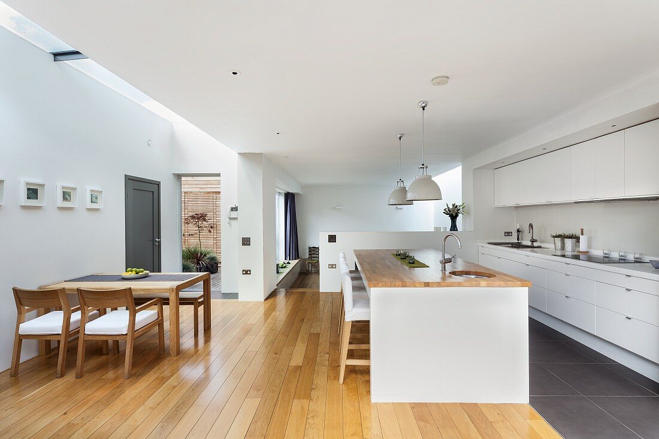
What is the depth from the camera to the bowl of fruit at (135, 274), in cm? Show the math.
Edge pixels: (121, 273), (149, 273)
Real span across the view: about 31.3 cm
Span in the image = 149 - 121 = 28 px
Focal length: about 350 px
Distance = focal length * real span / span in the image = 350 * 31.3 / 28 = 391.2 cm
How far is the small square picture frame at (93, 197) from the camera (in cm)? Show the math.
Edge pixels: (94, 188), (94, 209)
Real span across the view: about 25.0 cm
Span in the image = 209 - 188 = 21 px
Distance = focal length * real span / span in the image = 350 * 25.0 / 21 = 416.7 cm
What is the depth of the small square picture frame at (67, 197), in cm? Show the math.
Edge pixels: (66, 185), (66, 207)
Real span across the view: about 24.6 cm
Span in the image = 207 - 185 = 22 px
Distance = focal length * real span / span in the image = 350 * 24.6 / 22 = 391.4 cm
